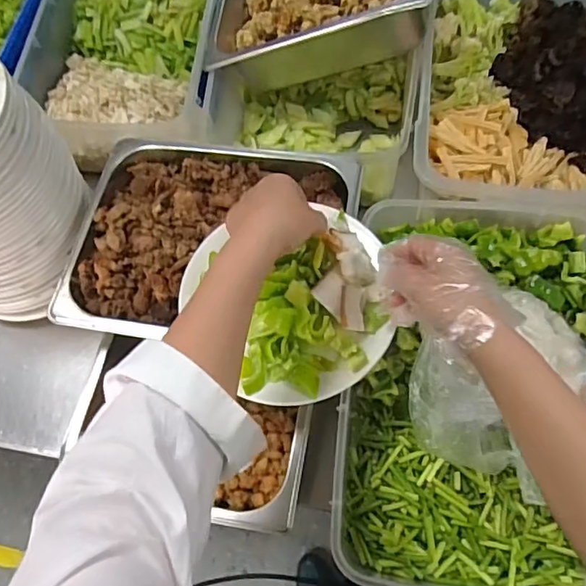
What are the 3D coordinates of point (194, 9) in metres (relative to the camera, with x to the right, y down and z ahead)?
(-0.154, -0.444, 0.866)

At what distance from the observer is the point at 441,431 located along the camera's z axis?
483mm

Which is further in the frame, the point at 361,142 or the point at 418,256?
the point at 361,142

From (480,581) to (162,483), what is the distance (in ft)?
1.236

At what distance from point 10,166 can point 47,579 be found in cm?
48.4

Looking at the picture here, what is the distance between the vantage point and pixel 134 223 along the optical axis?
24.52 inches

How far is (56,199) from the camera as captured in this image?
0.668 meters

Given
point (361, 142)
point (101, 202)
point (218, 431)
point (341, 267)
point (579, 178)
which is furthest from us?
point (361, 142)

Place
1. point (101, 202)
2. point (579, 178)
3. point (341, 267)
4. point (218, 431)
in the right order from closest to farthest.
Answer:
point (218, 431)
point (341, 267)
point (101, 202)
point (579, 178)

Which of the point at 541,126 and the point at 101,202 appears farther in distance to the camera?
the point at 541,126

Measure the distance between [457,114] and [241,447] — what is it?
57.6cm

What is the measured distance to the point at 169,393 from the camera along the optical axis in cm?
32.7

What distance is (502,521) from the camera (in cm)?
54.5

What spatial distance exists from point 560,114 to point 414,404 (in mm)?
511

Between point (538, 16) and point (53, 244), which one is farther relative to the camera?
point (538, 16)

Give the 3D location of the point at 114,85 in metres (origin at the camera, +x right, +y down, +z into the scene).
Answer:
(-0.271, -0.316, 0.841)

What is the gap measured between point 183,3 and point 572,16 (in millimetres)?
579

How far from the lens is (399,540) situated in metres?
0.520

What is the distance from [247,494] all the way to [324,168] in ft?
1.281

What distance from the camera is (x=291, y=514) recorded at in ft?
1.753

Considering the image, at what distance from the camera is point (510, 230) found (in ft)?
2.083

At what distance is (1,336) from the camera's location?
0.764m

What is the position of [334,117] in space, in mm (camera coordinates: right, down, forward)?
(65, -271, 846)
